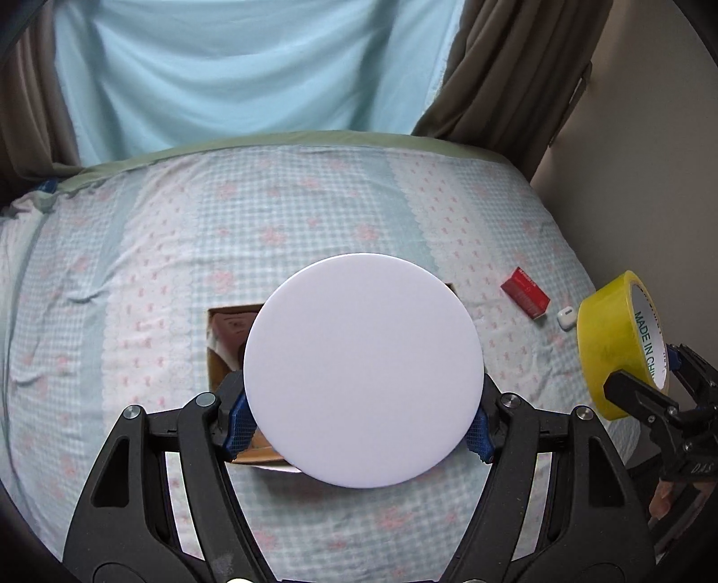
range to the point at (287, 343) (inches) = 3
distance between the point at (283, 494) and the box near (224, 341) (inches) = 9
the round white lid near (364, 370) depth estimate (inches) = 3
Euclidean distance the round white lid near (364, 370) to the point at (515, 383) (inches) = 18
